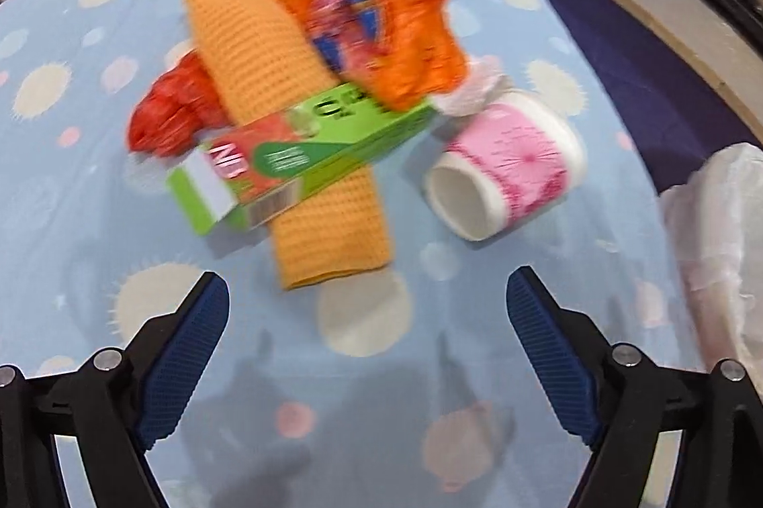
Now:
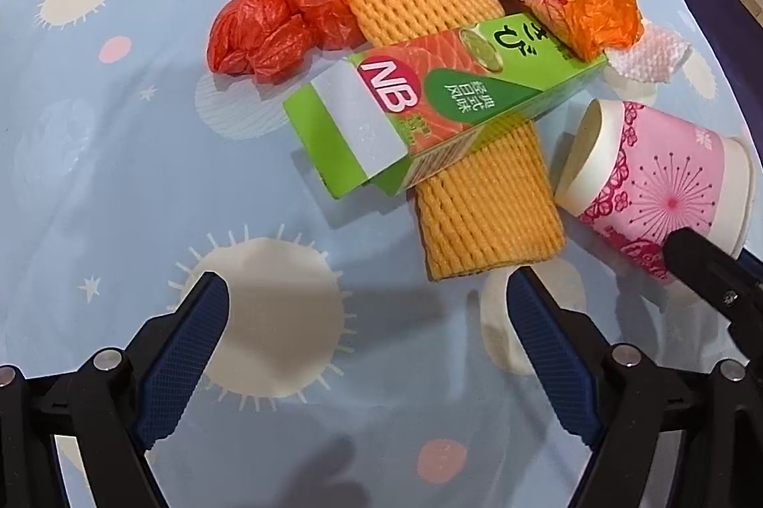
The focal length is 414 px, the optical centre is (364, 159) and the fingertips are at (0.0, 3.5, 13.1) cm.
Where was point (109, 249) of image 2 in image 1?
[70, 275]
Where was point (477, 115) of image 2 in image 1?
[292, 170]
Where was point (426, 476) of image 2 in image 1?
[283, 431]
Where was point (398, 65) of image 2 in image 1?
[236, 145]
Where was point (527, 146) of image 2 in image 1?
[362, 185]
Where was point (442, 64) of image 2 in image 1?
[266, 139]
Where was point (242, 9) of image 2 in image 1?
[142, 109]
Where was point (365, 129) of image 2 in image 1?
[211, 189]
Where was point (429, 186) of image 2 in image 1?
[279, 222]
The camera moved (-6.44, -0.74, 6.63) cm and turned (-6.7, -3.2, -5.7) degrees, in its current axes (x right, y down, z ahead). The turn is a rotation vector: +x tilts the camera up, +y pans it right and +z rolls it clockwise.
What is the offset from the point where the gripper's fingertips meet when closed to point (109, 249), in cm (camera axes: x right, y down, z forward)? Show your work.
In image 1: (70, 275)
Lens distortion: too large to triangulate
Depth ≈ 14.2 cm
Right of the camera ≈ -10.4 cm
Down from the camera ≈ 3.7 cm
From the fingertips = (right, down, depth) - fingertips = (-10.4, 3.7, 14.2) - (0.0, 3.5, 13.1) = (-10.4, 0.2, 1.1) cm
Is that point where the fingertips would close? no
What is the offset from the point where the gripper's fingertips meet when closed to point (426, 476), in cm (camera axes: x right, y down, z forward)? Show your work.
In image 1: (283, 431)
Lens distortion: too large to triangulate
Depth ≈ 11.8 cm
Right of the camera ≈ 2.3 cm
Down from the camera ≈ 11.7 cm
From the fingertips = (right, down, depth) - fingertips = (2.3, 11.7, 11.8) - (0.0, 3.5, 13.1) = (2.3, 8.2, -1.3) cm
Is that point where the fingertips would close? no
